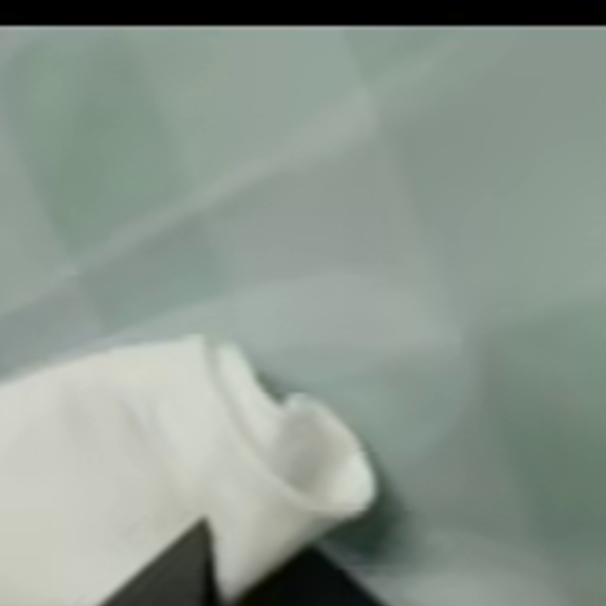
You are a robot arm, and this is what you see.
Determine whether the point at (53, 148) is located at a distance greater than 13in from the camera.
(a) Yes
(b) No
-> b
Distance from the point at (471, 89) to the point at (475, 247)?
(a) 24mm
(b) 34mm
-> a
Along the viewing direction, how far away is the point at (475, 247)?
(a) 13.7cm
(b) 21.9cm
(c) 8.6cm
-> a
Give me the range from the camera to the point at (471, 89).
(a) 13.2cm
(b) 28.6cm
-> a
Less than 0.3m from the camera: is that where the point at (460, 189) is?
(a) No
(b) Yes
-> b
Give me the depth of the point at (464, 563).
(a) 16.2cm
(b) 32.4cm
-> a
